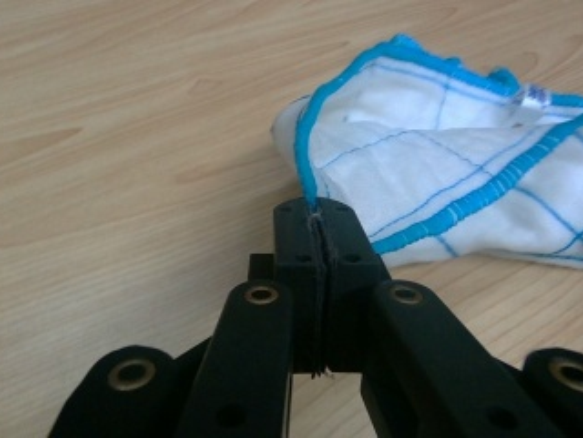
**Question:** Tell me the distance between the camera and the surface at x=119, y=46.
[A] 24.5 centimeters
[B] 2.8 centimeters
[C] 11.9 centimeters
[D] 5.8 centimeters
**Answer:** A

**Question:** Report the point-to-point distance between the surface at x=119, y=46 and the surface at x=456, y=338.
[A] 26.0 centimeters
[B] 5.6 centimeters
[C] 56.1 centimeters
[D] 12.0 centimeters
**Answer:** A

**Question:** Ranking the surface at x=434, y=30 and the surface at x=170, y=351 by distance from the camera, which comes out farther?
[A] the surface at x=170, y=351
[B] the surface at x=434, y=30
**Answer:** B

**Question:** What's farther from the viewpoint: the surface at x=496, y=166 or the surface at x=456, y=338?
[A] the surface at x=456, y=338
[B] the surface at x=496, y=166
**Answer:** B

